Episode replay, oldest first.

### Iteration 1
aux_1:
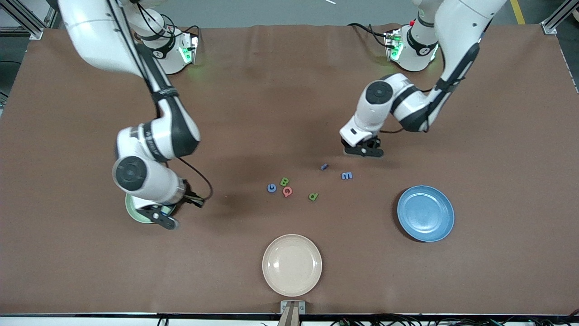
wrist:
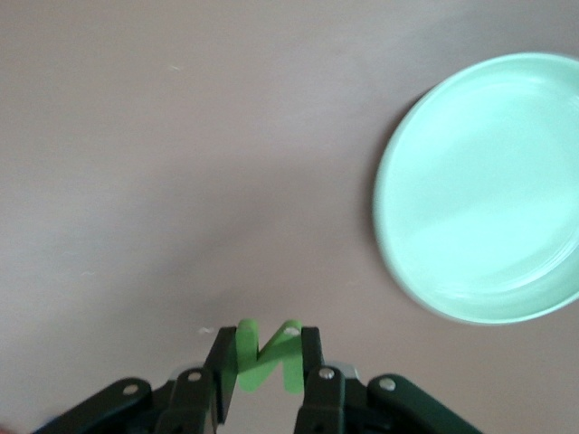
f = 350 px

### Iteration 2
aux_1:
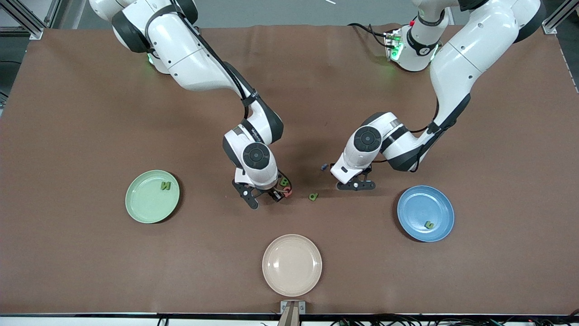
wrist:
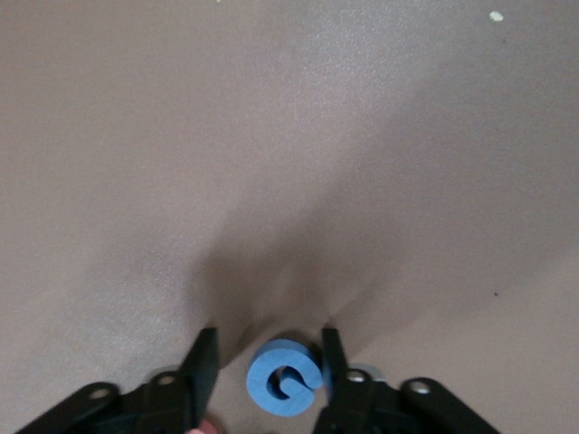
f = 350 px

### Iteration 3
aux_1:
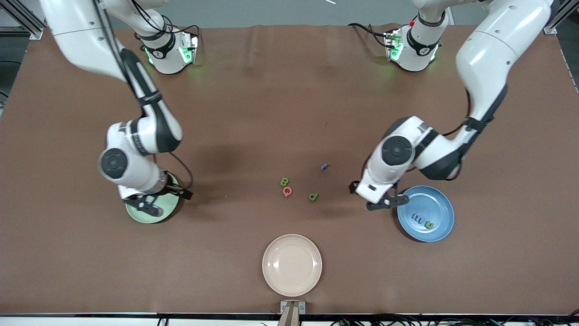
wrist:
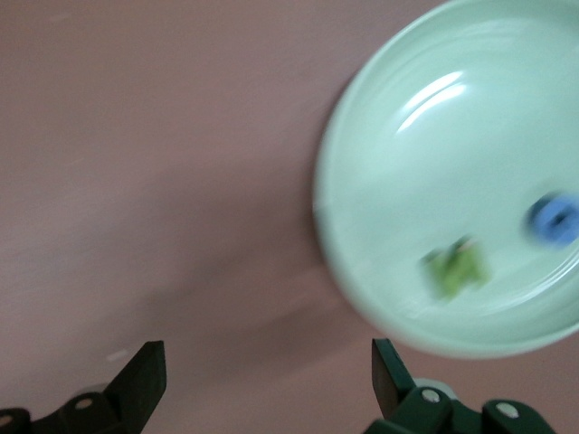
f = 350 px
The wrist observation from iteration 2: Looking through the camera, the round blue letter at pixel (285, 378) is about 15.0cm away.
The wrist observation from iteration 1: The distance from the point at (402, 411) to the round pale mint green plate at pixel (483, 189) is 23.1cm.
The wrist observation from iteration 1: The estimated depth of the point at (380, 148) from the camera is 27.1cm.
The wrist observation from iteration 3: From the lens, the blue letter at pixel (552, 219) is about 21.1cm away.
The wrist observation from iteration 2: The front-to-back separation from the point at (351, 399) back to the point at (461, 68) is 3.7cm.
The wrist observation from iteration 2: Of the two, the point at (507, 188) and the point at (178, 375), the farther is the point at (507, 188).
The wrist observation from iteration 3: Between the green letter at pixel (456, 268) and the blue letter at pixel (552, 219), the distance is 6.3cm.
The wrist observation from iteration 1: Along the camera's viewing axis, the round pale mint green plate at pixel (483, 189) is 27.7cm out.
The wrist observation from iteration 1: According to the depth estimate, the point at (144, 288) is 29.1cm from the camera.
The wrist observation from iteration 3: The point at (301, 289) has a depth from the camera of 22.7cm.
